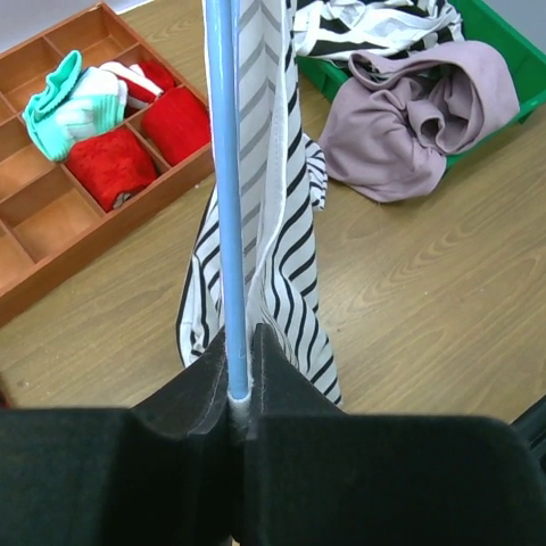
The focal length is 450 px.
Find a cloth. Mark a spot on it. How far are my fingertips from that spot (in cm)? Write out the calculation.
Where the fingertips would meet: pixel (248, 334), depth ≈ 14.9 cm
Cloth: pixel (395, 122), depth ≈ 48.4 cm
Forward = object depth − fingertip depth = 48.4 − 14.9 = 33.5 cm
Right of the fingertips ≈ 14.5 cm
Down from the fingertips ≈ -18.9 cm
Total distance = √(forward² + right² + down²) = √(33.5² + 14.5² + (-18.9)²) = 41.1 cm
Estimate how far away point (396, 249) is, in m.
0.51
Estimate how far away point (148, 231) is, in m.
0.50
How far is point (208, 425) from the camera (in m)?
0.07
